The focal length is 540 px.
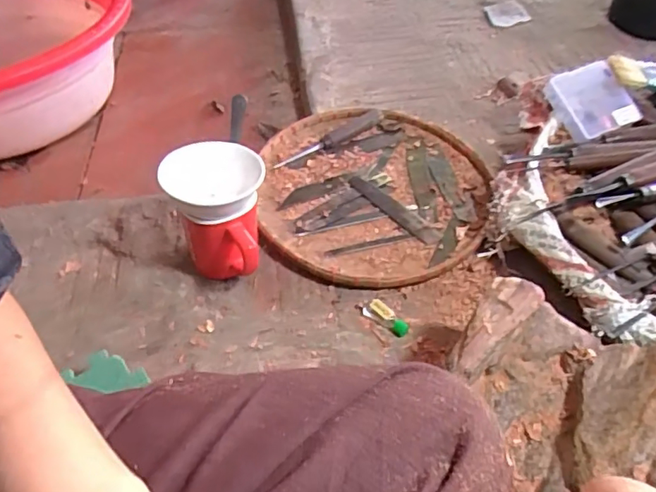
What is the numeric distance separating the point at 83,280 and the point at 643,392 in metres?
0.533

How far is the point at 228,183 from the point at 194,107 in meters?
0.457

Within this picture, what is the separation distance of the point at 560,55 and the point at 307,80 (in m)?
0.427

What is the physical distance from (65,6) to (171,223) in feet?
2.006

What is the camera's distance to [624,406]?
1.251 ft

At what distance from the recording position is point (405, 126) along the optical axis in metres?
0.753

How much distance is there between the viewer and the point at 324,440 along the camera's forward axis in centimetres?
27.8

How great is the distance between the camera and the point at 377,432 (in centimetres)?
28.3

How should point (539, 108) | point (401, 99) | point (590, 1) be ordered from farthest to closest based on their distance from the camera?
point (590, 1) > point (401, 99) > point (539, 108)

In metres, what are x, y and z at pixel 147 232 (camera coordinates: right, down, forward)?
(-0.211, -0.015, 0.632)

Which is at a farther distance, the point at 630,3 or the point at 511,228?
the point at 630,3

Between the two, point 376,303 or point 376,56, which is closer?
point 376,303

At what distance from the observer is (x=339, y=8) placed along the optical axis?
3.465ft

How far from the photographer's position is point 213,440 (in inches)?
11.25

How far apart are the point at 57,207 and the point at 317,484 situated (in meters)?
0.539

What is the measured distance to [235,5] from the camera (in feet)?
3.980

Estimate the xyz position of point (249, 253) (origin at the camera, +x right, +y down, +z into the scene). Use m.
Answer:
(-0.075, 0.007, 0.517)

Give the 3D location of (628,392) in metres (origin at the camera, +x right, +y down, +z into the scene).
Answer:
(0.217, 0.106, 0.391)

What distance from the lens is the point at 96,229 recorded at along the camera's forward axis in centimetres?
63.3

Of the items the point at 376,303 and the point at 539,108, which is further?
the point at 539,108

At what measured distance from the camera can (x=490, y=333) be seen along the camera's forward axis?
16.16 inches

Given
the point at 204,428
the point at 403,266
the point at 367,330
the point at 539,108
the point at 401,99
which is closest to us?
the point at 204,428

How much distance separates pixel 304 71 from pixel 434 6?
0.306m
